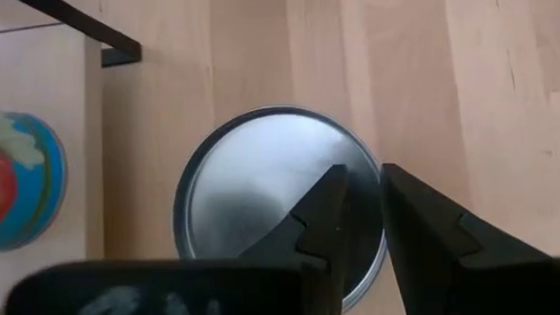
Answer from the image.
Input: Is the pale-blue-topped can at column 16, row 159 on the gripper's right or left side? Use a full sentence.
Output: With respect to the fingers, the pale-blue-topped can at column 16, row 159 is located on the left.
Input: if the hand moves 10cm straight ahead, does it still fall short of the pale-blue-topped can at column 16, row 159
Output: No
